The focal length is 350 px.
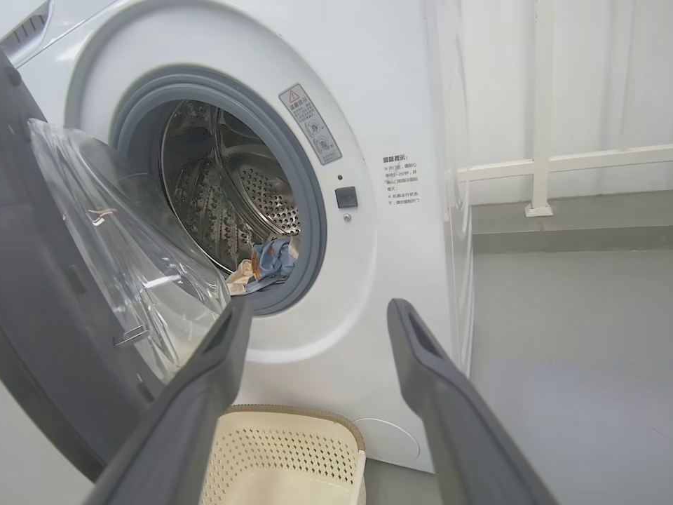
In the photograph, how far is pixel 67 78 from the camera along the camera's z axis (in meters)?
0.417

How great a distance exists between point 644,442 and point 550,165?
2.822 feet

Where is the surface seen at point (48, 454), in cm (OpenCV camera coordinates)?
(-70.1, 49.2, 72.8)

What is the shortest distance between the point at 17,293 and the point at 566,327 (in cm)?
94.1

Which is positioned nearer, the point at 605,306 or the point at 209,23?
the point at 209,23

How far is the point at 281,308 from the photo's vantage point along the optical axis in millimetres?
488

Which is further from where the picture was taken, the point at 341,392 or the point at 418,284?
the point at 341,392

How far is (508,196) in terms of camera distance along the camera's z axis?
1.285 meters

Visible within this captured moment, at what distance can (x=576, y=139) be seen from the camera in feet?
3.762

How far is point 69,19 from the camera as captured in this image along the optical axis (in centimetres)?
37.8

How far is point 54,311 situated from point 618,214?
52.85 inches

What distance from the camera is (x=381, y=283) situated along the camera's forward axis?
39.2 centimetres

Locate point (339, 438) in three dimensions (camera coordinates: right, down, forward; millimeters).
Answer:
(4, 289, 514)

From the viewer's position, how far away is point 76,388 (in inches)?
6.44

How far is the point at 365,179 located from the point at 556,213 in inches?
41.43

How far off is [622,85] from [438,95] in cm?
108.9

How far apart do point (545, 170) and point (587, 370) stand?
2.305 feet

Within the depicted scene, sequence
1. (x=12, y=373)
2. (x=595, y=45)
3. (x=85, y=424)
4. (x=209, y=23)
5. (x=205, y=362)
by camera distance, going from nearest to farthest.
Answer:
(x=205, y=362) < (x=12, y=373) < (x=85, y=424) < (x=209, y=23) < (x=595, y=45)

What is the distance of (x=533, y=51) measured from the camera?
1.093 m

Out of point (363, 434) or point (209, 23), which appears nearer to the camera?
point (209, 23)

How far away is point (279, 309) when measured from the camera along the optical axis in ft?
1.611

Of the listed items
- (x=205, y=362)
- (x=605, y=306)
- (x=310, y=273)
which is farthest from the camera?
(x=605, y=306)

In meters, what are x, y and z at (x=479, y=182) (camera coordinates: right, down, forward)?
(0.502, -0.250, 1.295)
